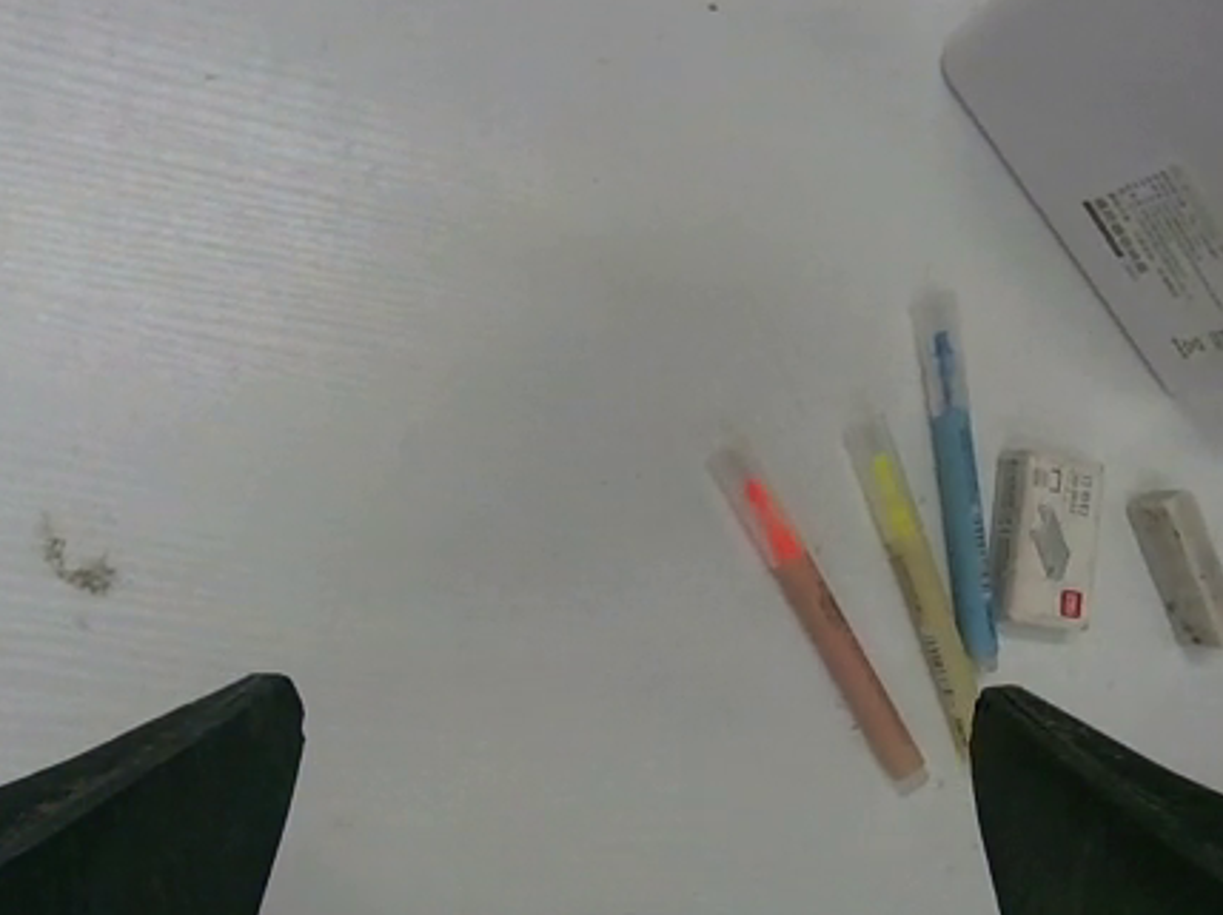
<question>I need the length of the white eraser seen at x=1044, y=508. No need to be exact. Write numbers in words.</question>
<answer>Five centimetres</answer>
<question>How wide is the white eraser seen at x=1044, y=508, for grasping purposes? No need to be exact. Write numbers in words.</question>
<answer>Three centimetres</answer>
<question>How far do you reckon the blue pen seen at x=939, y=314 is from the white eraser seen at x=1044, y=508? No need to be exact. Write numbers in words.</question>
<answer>Seven centimetres</answer>
